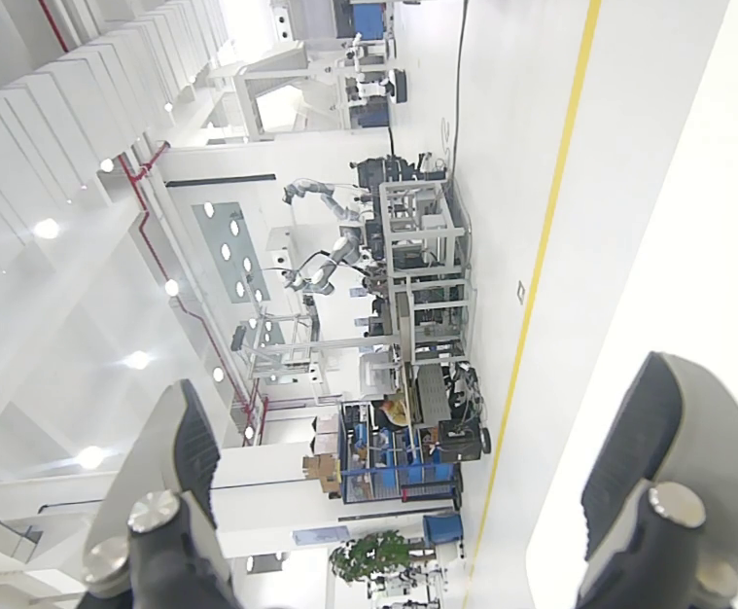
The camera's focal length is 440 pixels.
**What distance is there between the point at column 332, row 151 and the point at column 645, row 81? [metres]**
5.23 meters

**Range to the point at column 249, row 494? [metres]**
5.96 meters

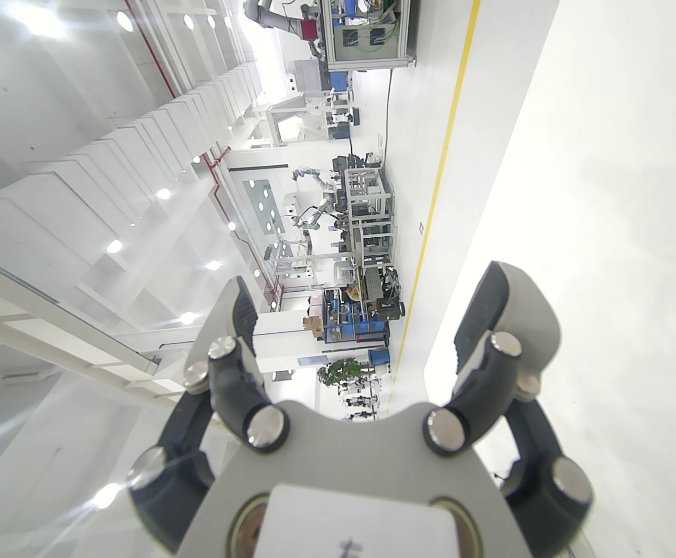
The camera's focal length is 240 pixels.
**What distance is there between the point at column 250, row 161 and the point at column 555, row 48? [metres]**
6.91 meters

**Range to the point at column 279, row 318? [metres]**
6.37 meters

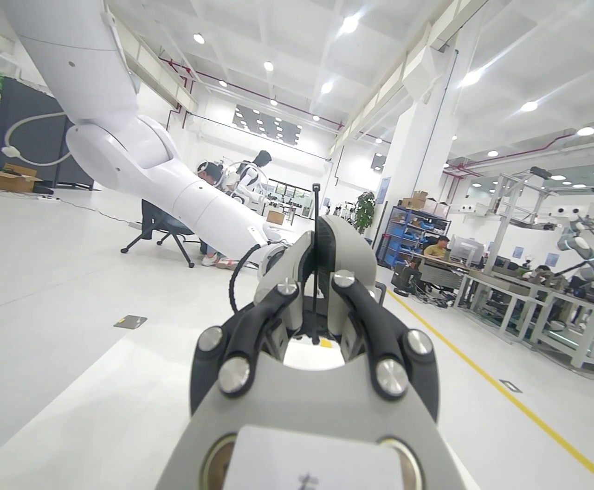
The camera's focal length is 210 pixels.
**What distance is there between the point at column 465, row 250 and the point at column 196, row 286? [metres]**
4.28 meters

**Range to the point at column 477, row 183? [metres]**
6.05 meters

